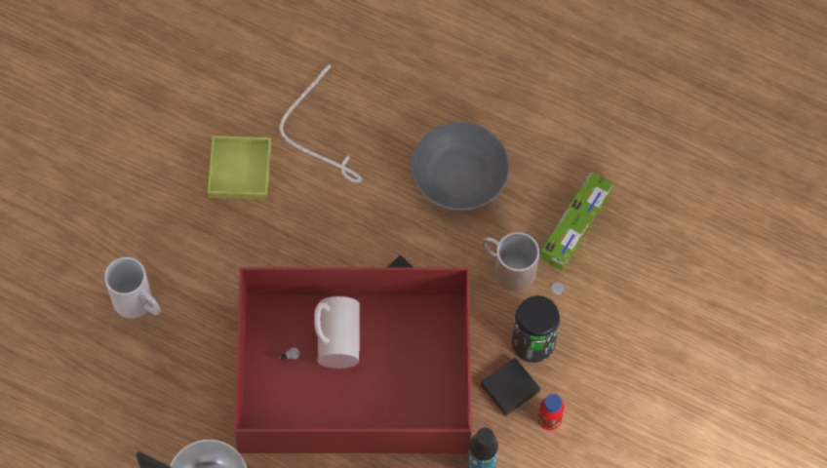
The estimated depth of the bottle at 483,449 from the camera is 3.42 m.
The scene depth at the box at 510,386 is 3.57 m.
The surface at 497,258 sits 3.60 m from the camera.
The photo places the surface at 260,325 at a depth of 3.64 m.
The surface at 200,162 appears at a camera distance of 3.77 m.
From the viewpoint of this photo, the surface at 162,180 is 3.75 m away.
